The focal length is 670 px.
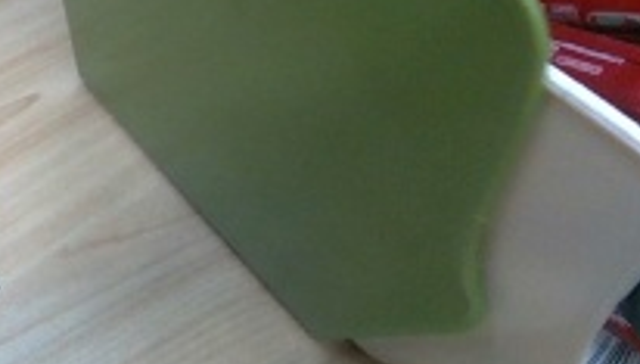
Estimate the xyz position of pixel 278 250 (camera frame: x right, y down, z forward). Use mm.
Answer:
(-11, 17, 170)

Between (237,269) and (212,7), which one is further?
(237,269)

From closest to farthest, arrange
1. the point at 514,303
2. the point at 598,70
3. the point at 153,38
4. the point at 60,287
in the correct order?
the point at 514,303, the point at 598,70, the point at 153,38, the point at 60,287

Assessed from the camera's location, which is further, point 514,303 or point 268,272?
point 268,272

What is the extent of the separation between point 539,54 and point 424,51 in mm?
17

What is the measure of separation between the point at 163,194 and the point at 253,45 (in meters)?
0.090

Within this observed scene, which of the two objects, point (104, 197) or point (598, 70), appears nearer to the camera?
point (598, 70)

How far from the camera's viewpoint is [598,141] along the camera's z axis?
7.7cm

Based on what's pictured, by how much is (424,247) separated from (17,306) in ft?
0.389

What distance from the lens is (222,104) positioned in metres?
0.150

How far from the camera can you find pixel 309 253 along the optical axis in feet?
0.520

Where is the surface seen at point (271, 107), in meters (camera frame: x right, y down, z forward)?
(-0.010, -0.015, 0.135)

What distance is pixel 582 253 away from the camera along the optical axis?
90 mm

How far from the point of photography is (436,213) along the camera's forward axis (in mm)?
114

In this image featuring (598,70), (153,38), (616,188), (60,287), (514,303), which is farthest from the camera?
(60,287)

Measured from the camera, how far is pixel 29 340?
174 millimetres

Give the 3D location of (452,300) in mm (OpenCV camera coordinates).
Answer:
(22, 20, 121)

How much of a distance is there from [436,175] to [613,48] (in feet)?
0.170

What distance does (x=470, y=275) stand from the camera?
0.117 m

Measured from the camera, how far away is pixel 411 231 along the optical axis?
0.401 ft

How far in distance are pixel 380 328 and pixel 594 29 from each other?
7.9 cm

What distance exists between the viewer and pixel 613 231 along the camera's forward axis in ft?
0.277
